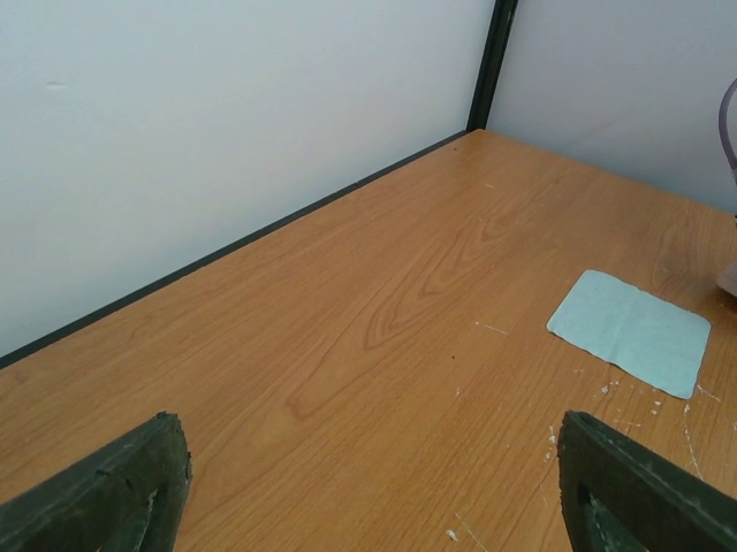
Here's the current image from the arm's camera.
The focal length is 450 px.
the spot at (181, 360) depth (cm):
38
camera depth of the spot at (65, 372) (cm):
36
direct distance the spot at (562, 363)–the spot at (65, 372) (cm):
43
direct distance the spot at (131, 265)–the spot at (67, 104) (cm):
16
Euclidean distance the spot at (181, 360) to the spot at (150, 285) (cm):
13
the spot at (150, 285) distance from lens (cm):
47
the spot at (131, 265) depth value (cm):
45
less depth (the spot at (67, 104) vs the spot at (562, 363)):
spot at (67, 104)
